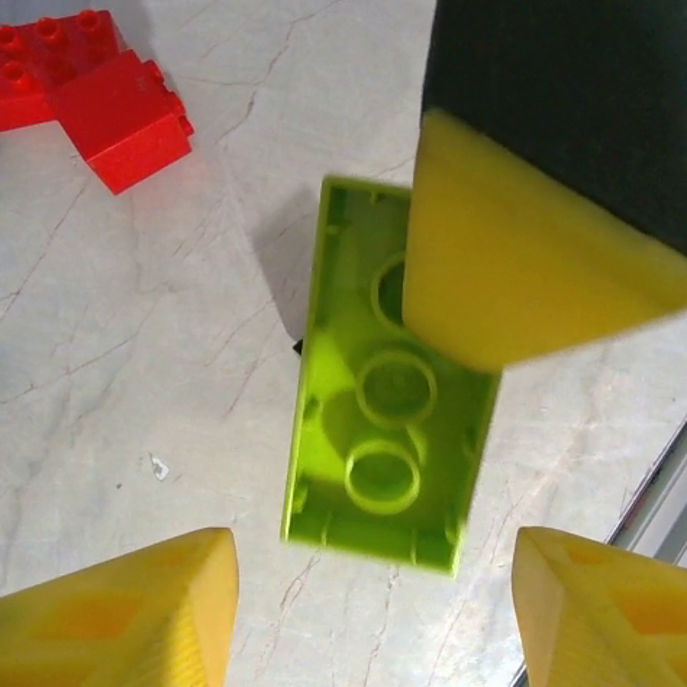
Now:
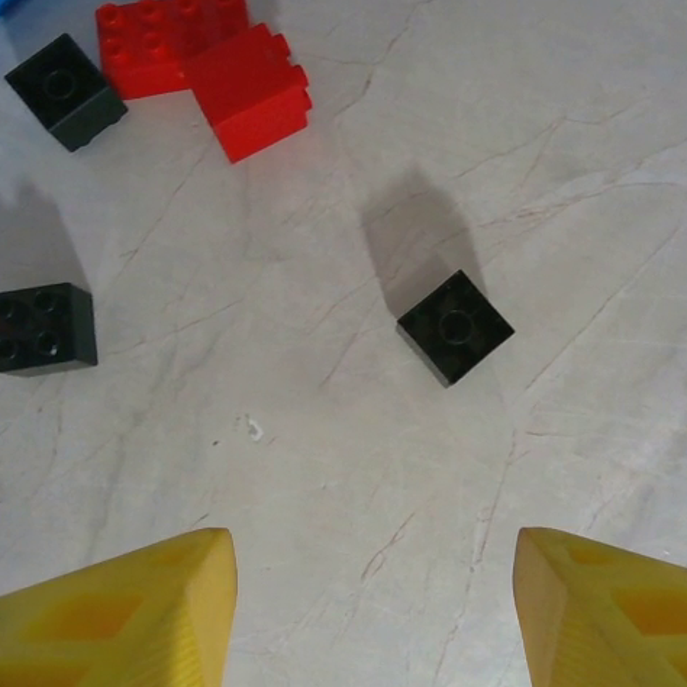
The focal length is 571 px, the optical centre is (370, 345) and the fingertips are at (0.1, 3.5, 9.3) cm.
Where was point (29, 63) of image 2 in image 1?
out of view
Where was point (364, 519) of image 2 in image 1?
[278, 547]
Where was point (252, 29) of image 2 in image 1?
[121, 56]
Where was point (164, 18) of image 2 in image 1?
[24, 46]
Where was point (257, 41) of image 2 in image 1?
[126, 68]
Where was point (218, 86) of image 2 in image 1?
[88, 117]
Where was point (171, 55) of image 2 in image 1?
[36, 86]
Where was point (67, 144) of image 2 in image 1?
out of view
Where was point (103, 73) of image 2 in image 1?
out of view
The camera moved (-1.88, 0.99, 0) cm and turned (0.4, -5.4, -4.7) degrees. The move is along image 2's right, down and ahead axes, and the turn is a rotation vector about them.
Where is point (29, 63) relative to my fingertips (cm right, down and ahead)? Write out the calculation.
Match in image 1: out of view, so can't triangulate
Depth ≈ 22.9 cm
Right of the camera ≈ -13.8 cm
Down from the camera ≈ -11.5 cm
From the fingertips = (right, down, depth) - fingertips = (-13.8, -11.5, 22.9) - (0.1, 3.5, 9.3) = (-13.9, -15.0, 13.6) cm
If I closed now, would that point be between the fingertips? no
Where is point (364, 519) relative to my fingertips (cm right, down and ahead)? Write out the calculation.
Match in image 1: (278, 547)
Lens distortion: small
Without the rotation = (278, 547) rotated by (-0.4, 5.4, 4.7) degrees = (316, 543)
Disparity in x = 316 - 364 = -48 px
Pixels from centre = 316 - 370 = -54 px
Depth = (focal length · move right - pixels from centre · move ahead) / disparity = (571 · (-1.88) - (-54) · 0) / (-48) = (-1073.48 - 0) / (-48) = -1073.48 / (-48) = 22.4 cm
Right of the camera = (x - centre x) · depth / focal length = (364 - 370) · 22.4 / 571 = -0.2 cm
Down from the camera = (y - centre y) · depth / focal length = (519 - 345) · 22.4 / 571 = 6.8 cm
From the fingertips = (right, down, depth) - fingertips = (-0.2, 6.8, 22.4) - (0.1, 3.5, 9.3) = (-0.3, 3.3, 13.1) cm
If I closed now, would that point be between the fingertips? no
